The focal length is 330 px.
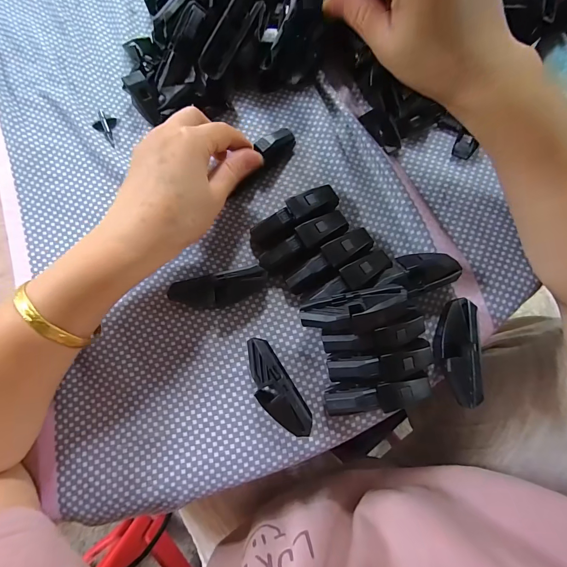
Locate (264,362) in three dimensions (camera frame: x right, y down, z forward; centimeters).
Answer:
(-1.3, 5.4, 22.5)

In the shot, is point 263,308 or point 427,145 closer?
point 263,308

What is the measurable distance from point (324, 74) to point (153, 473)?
0.341m

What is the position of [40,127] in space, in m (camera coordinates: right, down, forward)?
(-0.213, -0.137, 0.275)

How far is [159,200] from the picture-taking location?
188 millimetres

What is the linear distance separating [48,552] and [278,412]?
0.466ft

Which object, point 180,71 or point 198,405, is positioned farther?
point 180,71

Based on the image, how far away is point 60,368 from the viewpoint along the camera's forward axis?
0.699ft

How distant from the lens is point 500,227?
10.38 inches

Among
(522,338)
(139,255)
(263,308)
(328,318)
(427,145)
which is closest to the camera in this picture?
(139,255)

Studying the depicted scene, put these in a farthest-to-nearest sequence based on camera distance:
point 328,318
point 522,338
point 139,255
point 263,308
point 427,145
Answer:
point 522,338 → point 427,145 → point 263,308 → point 328,318 → point 139,255

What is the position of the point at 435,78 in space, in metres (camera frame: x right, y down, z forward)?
(0.094, -0.128, 0.204)

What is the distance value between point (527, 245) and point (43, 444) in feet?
1.242

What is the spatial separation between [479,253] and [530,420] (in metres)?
0.165

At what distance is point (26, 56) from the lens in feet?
0.948

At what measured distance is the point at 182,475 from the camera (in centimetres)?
22.6

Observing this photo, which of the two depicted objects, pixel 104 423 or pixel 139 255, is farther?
pixel 104 423

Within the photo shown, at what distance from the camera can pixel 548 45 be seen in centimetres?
28.3

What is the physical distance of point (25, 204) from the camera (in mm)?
263

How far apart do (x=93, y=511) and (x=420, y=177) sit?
347 millimetres

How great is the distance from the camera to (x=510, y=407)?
1.035ft

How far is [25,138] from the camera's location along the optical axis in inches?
10.69

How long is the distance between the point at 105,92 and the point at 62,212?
0.382ft
